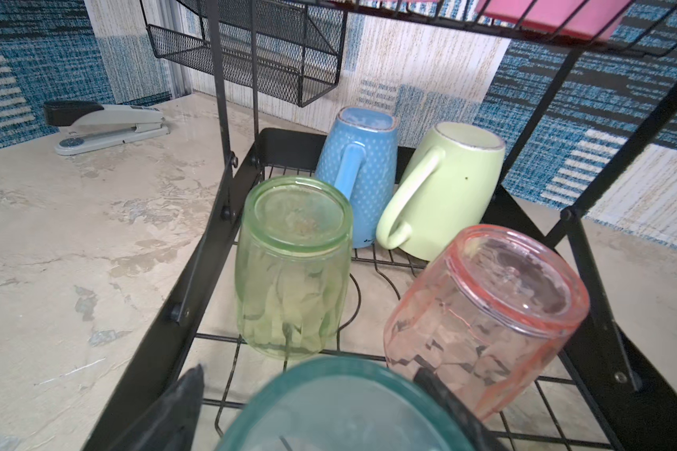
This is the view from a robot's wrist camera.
[INFO] the mugs at 446,189 left or right of hand: right
[INFO] the mugs at 446,189 depth from viewpoint: 22.2 cm
